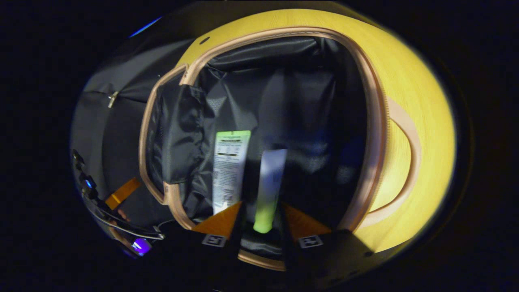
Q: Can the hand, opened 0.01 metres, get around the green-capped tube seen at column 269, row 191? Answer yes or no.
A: no
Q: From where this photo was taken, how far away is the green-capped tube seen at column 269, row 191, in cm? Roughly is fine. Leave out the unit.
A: 12
